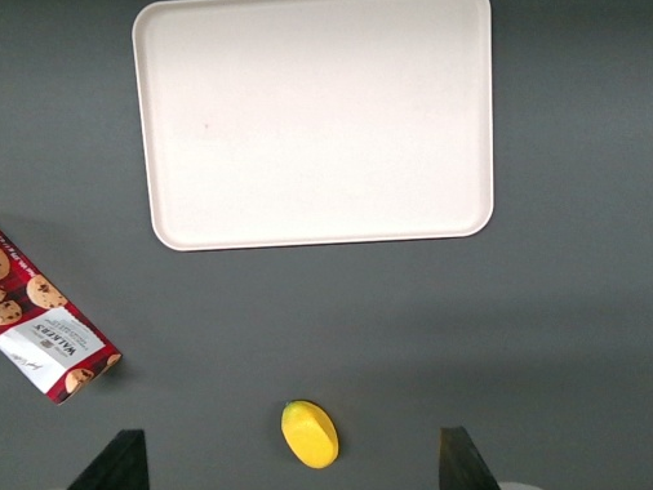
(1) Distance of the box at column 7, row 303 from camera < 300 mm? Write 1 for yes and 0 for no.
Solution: 0
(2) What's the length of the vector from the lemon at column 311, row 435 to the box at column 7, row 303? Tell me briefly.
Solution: 360 mm
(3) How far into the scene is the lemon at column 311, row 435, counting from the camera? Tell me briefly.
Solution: Around 547 mm.
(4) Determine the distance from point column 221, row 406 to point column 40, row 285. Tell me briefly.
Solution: Roughly 254 mm in a straight line.
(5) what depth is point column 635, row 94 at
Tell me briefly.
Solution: I'd say 529 mm.
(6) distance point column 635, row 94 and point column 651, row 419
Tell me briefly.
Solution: Around 364 mm.
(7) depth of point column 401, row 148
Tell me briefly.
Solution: Point column 401, row 148 sits about 549 mm away.
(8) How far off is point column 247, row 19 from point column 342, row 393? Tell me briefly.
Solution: ~431 mm
